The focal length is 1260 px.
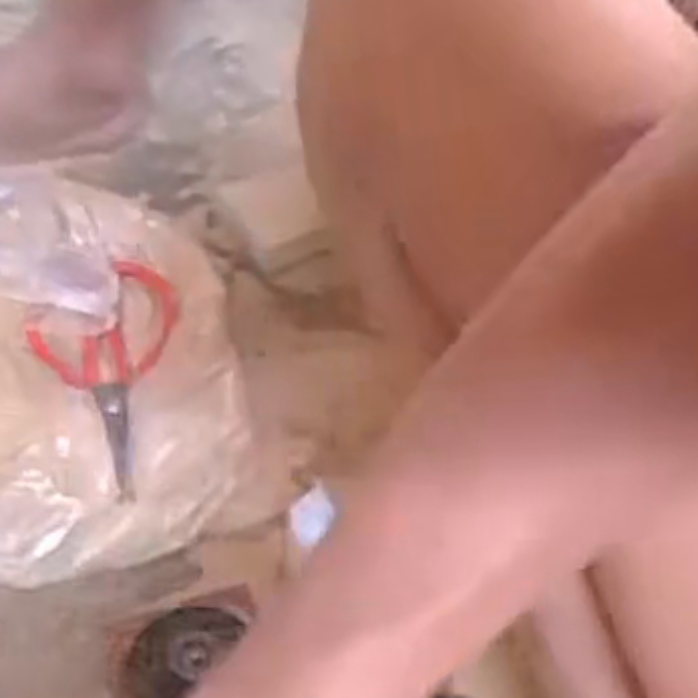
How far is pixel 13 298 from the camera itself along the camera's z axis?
823 mm

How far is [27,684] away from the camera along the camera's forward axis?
0.73 meters

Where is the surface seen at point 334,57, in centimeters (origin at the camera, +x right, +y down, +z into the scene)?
(-0.7, -10.9, 50.0)

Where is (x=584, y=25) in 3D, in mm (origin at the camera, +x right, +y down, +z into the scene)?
(83, -114, 489)

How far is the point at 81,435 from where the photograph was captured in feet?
2.60

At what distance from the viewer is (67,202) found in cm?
90.2

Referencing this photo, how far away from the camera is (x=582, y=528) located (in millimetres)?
341

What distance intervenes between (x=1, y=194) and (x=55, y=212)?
43 millimetres

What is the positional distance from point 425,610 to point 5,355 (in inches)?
22.76

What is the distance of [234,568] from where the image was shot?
78.3 centimetres

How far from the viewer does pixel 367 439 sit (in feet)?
2.85

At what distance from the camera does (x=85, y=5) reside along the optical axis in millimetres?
975

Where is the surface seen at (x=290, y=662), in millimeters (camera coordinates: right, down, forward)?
(-15, 83, 329)

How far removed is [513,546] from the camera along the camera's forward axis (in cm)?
33.4

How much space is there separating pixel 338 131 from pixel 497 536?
9.37 inches

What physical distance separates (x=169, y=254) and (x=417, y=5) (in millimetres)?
427
